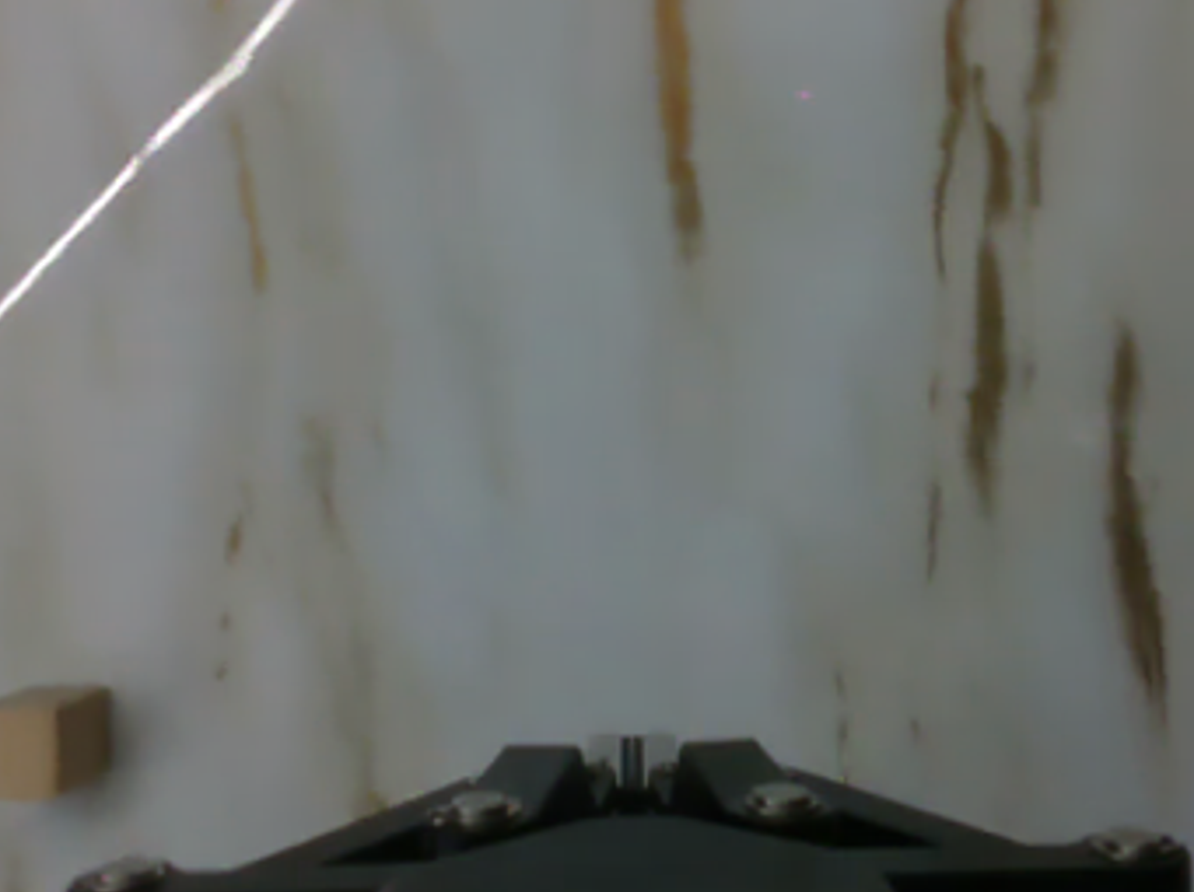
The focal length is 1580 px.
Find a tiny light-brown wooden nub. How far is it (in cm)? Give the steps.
Pixel: (36, 729)
Edges: (40, 687), (40, 799)
Size in the image = 799 - 687 = 112 px
Actual size ≈ 2.2 cm
Depth = focal length · actual size / size in the image = 1580 · 2.2 / 112 = 31.0 cm
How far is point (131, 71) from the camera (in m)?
0.341
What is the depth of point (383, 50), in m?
0.329
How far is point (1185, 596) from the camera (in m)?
0.294
